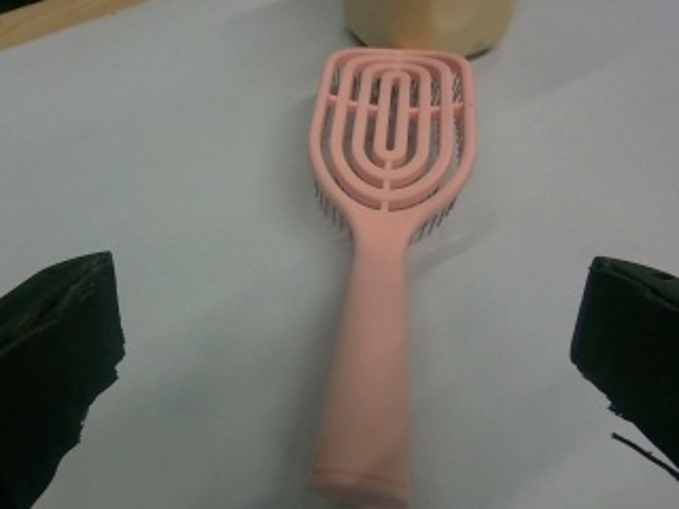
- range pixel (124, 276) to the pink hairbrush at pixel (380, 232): 11.8 centimetres
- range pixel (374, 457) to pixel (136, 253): 14.5 centimetres
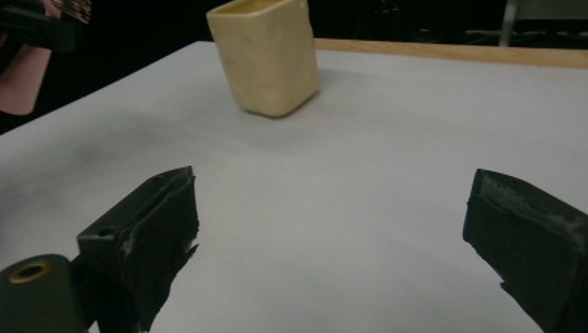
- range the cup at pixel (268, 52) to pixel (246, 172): 11.5 centimetres
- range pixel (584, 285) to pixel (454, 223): 15.0 centimetres
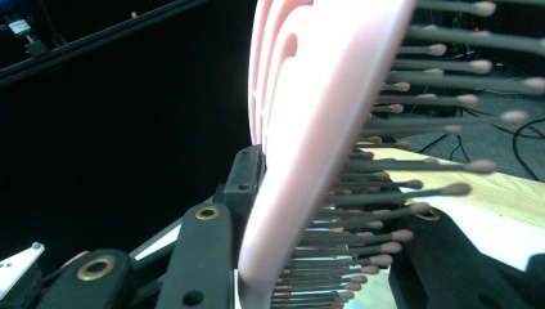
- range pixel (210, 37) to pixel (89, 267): 109.0 centimetres
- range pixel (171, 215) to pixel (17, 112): 62.1 centimetres
